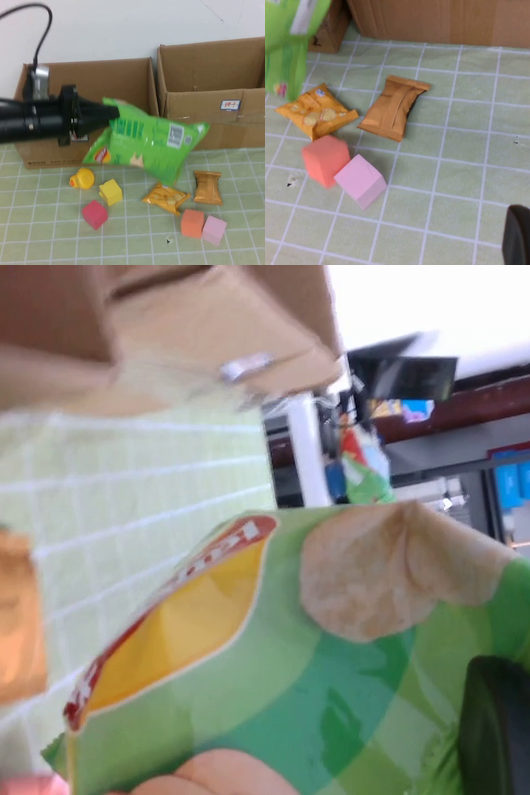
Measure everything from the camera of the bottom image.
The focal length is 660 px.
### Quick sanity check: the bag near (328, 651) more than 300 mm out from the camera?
No

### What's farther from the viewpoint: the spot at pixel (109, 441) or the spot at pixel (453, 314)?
The spot at pixel (453, 314)

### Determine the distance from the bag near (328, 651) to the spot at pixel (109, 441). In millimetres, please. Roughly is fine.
About 498 mm

